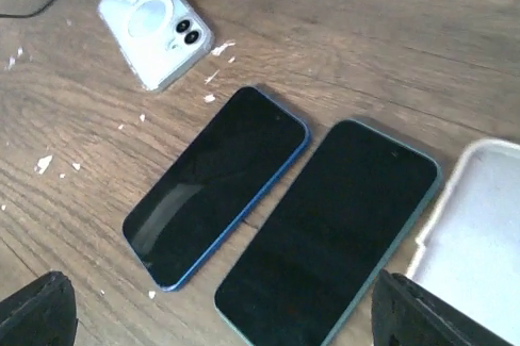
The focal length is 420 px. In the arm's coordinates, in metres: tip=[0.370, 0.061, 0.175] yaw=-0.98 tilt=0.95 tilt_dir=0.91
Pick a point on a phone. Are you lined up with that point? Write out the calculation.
Phone: at (298, 280)
Spot straight below the gripper: (339, 325)
Offset right in the image ≈ -0.020 m
Offset up in the image ≈ 0.026 m
Image right, in the arm's axes = (cos(yaw), sin(yaw)) = (cos(-0.98), sin(-0.98)) = (0.557, -0.830)
Image up, in the arm's axes = (-sin(yaw), cos(yaw)) = (0.830, 0.557)
Move = offset right × image right + offset up × image up = -0.020 × (0.557, -0.830) + 0.026 × (0.830, 0.557) = (0.010, 0.031) m
Target = tip + move = (0.370, 0.061) + (0.010, 0.031) = (0.380, 0.092) m
Distance to move = √(0.010² + 0.031²) = 0.033 m
Lined up (within 0.02 m)? 0.033 ≥ 0.02, so no
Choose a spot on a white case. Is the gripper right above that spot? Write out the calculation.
White case: at (142, 20)
Spot straight below the gripper: (339, 325)
Offset right in the image ≈ -0.146 m
Offset up in the image ≈ 0.260 m
Image right, in the arm's axes = (cos(yaw), sin(yaw)) = (cos(-0.98), sin(-0.98)) = (0.557, -0.830)
Image up, in the arm's axes = (-sin(yaw), cos(yaw)) = (0.830, 0.557)
Move = offset right × image right + offset up × image up = -0.146 × (0.557, -0.830) + 0.260 × (0.830, 0.557) = (0.134, 0.266) m
Target = tip + move = (0.370, 0.061) + (0.134, 0.266) = (0.504, 0.327) m
Distance to move = √(0.134² + 0.266²) = 0.298 m
Lined up (within 0.02 m)? 0.298 ≥ 0.02, so no
